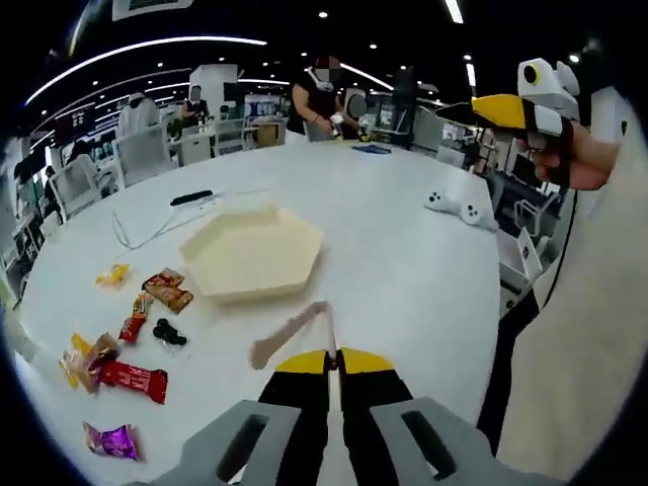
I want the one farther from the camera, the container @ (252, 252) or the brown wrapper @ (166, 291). the container
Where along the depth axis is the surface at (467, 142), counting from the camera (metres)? 3.825m
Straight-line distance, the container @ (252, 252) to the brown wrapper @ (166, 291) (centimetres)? 14.5cm
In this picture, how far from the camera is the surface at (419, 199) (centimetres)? 59.5cm
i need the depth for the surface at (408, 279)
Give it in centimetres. 30.3cm
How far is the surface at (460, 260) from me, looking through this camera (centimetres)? 35.6cm
